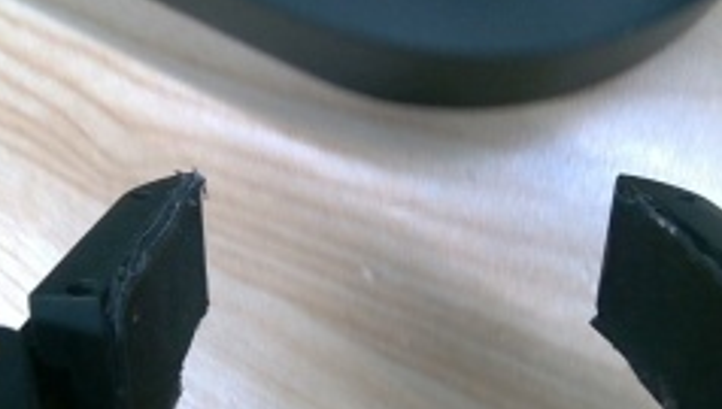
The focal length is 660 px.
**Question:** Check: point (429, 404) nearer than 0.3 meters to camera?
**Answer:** yep

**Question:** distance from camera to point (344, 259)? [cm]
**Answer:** 14.0 centimeters.

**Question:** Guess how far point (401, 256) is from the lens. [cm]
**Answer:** I'd say 13.9 centimeters.

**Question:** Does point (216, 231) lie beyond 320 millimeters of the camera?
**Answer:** nope

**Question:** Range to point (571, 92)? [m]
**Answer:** 0.142 meters from the camera.

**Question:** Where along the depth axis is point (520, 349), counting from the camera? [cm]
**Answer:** 13.4 centimeters, roughly.

